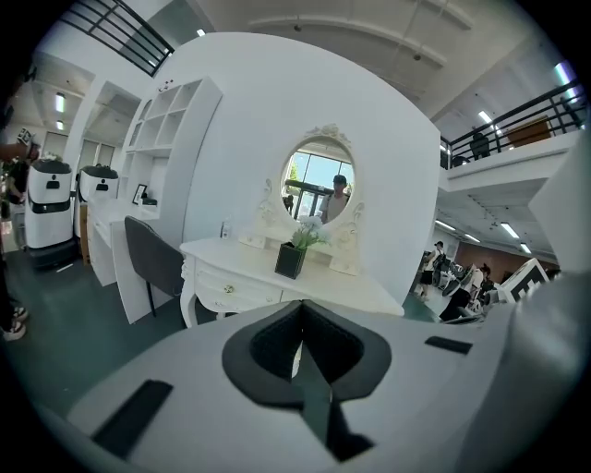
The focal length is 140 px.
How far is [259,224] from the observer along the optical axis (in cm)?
86.0

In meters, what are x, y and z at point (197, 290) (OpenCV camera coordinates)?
(-0.465, 0.260, 0.531)

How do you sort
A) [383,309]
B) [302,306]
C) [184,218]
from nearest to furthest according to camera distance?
[302,306] < [383,309] < [184,218]

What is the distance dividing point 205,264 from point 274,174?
63.8 centimetres

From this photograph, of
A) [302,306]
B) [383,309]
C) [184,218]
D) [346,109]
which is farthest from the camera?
[184,218]

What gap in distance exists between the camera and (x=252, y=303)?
0.508 metres

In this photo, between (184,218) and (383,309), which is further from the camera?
(184,218)

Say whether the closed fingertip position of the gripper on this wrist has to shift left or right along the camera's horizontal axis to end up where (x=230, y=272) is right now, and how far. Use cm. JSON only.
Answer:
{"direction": "left", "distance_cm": 26.6}

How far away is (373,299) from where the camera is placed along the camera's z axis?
499 mm

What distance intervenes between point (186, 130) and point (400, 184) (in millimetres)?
1557

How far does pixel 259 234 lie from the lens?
29.92 inches

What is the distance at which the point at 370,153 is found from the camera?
772 mm

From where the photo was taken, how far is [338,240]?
0.828 meters

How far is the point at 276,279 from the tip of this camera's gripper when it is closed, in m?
0.404

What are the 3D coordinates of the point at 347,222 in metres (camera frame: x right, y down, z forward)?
(0.294, -0.070, 0.815)

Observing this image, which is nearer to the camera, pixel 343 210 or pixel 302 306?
pixel 302 306

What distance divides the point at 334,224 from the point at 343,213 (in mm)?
80

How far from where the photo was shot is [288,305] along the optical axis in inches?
3.86

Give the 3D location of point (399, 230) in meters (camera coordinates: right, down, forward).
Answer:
(0.668, -0.022, 0.815)

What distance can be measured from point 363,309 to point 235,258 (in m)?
0.539

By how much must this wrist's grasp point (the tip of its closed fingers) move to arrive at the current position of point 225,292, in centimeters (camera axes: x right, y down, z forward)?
(-29.9, 18.1, 38.6)

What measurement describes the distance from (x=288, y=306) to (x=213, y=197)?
1.091 m

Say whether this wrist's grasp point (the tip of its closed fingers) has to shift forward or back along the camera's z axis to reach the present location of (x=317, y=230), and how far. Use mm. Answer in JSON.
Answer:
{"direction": "forward", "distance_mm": 430}

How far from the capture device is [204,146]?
35.78 inches

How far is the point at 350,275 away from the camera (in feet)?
2.363

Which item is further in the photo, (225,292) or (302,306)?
(225,292)

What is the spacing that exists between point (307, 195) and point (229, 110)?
98.9 centimetres
